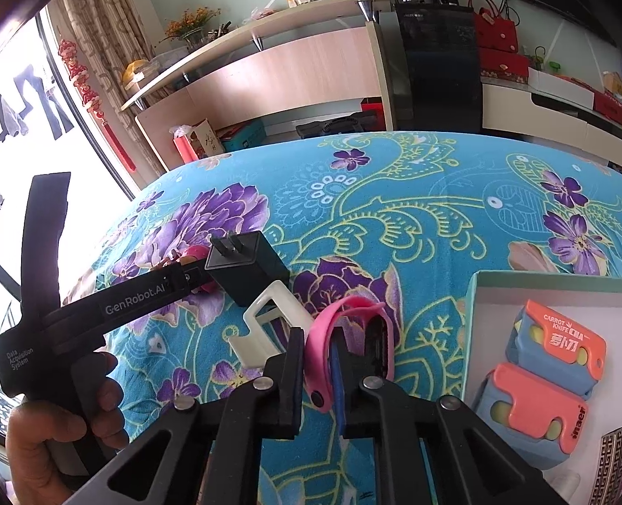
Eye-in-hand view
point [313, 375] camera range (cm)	10.2
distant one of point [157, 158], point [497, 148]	point [157, 158]
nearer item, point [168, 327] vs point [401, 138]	point [168, 327]
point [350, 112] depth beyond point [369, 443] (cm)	124.9
